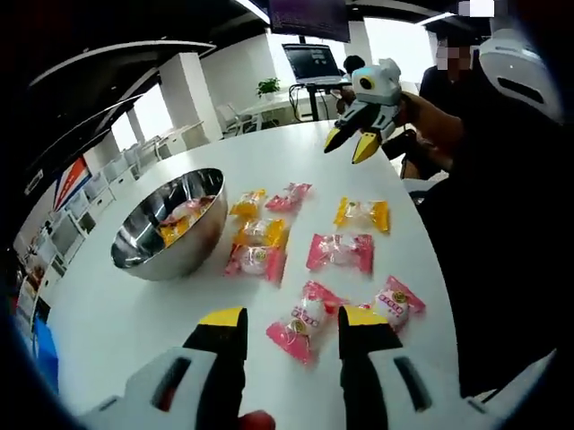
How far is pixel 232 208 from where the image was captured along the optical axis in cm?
30.1

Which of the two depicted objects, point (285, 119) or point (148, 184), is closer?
point (148, 184)

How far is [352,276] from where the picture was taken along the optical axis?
0.614 ft

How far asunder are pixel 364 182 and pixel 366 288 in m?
0.201

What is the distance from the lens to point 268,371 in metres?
0.127

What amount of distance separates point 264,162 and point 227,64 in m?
4.867

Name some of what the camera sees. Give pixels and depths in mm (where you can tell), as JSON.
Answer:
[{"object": "white worktop", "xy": [134, 313]}, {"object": "pink-wrapped marshmallow", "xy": [304, 322], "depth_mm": 145}, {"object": "steel bowl", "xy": [171, 224], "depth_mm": 261}]

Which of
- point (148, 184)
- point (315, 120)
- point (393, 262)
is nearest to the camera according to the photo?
point (393, 262)

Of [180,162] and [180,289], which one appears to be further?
[180,162]

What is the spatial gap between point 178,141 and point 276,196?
315.5 cm

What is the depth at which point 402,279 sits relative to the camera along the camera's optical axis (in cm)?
16.9

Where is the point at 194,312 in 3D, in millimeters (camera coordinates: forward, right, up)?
(184, -119, -113)

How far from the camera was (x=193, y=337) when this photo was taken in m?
0.063

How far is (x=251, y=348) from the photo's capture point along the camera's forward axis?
0.482 ft

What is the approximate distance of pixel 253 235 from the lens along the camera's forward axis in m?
0.241

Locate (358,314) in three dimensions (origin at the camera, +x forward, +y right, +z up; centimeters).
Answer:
(8.9, 3.5, -5.2)

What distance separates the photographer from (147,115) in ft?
10.895

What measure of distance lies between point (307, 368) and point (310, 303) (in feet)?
0.206
